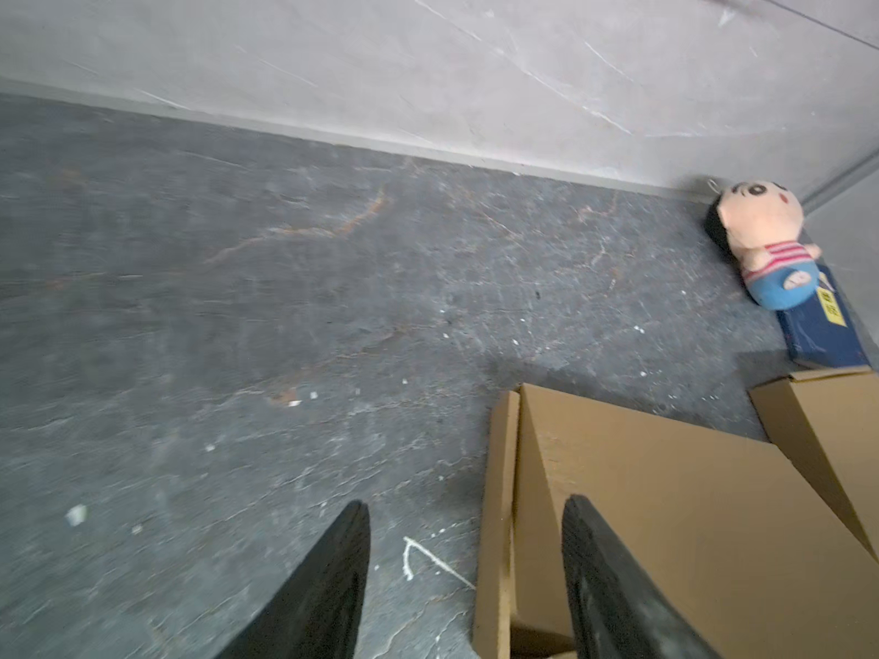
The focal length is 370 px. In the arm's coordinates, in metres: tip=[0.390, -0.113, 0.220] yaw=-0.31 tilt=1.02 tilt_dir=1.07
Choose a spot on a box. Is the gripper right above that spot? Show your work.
Box: at (736, 539)
Where the gripper would land: (375, 537)
Error right in the image ≈ 0.231 m
Error up in the image ≈ -0.003 m
Image right, in the arm's axes = (cos(yaw), sin(yaw)) = (cos(-0.31), sin(-0.31)) = (0.952, -0.305)
Image up, in the arm's axes = (-sin(yaw), cos(yaw)) = (0.305, 0.952)
Move = error right * image right + error up * image up = 0.231 * (0.952, -0.305) + (-0.003) * (0.305, 0.952) = (0.219, -0.073) m
Goal = tip + move = (0.390, -0.113) + (0.219, -0.073) = (0.609, -0.186) m
Length of the move = sqrt(0.219^2 + (-0.073)^2) = 0.231 m
Lined up (within 0.02 m)? 0.231 >= 0.02, so no
